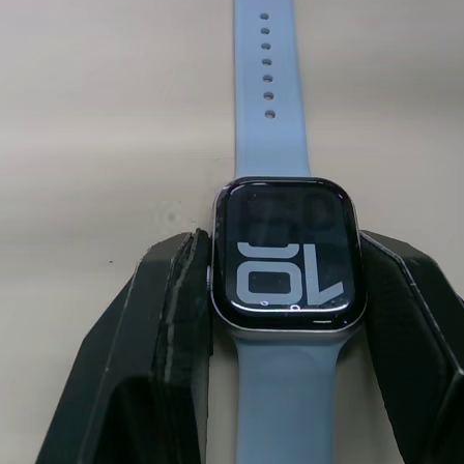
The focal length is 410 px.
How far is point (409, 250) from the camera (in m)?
0.082
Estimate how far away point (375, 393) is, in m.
0.096
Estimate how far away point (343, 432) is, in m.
0.093
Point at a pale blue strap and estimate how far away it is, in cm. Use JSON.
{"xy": [271, 145], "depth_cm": 12.1}
